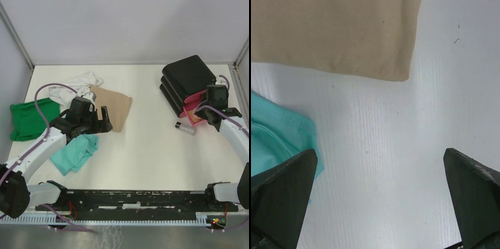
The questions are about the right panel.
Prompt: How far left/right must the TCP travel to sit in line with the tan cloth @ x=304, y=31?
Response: 69 mm left, roughly.

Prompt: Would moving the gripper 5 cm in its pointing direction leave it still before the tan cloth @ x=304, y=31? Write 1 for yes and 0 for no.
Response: 1

